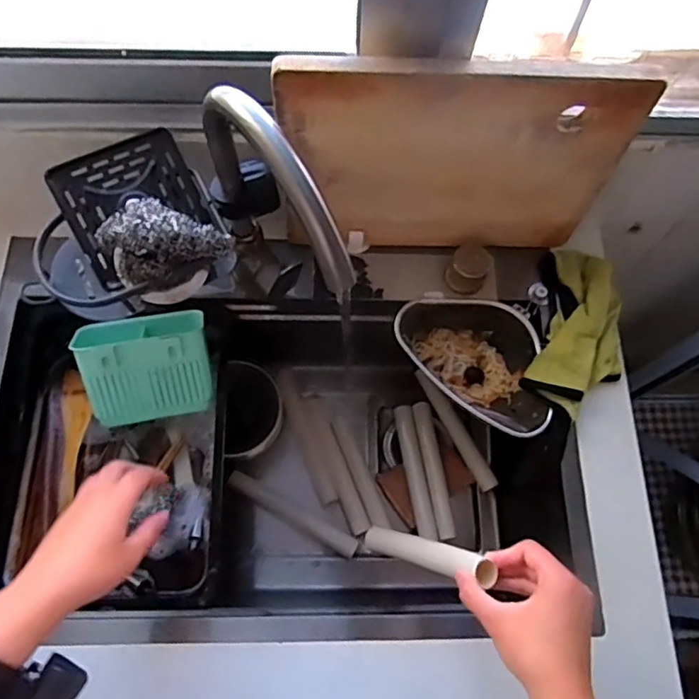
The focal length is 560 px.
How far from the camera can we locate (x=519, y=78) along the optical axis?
501 millimetres

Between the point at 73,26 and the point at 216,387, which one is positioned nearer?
the point at 216,387

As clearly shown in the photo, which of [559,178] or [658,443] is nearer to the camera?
[559,178]

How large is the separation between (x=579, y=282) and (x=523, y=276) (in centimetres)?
7.6

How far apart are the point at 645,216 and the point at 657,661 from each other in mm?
533

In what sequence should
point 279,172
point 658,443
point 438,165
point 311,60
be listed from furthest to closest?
point 658,443
point 438,165
point 311,60
point 279,172

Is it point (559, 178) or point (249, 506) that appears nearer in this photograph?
point (559, 178)

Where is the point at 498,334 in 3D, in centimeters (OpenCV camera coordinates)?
(19.8, -1.9, 75.3)

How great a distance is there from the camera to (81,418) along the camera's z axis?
2.231 feet

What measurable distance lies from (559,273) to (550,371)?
0.134 metres

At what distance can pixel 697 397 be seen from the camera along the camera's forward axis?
3.437 ft

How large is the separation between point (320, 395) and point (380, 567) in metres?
0.271

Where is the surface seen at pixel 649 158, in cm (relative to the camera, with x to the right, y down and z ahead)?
(32.6, -20.8, 62.0)

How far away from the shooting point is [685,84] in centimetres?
53.5

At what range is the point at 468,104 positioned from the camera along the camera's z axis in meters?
0.522

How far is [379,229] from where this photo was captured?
0.683 m

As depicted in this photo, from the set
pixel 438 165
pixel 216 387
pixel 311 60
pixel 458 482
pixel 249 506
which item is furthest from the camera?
pixel 249 506

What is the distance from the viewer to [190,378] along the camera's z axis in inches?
25.70

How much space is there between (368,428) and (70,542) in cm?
50.3

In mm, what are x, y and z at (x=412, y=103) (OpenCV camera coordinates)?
(57, -225, 522)

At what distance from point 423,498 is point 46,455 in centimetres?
48.4

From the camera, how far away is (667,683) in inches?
21.76

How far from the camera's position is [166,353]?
62.7 cm
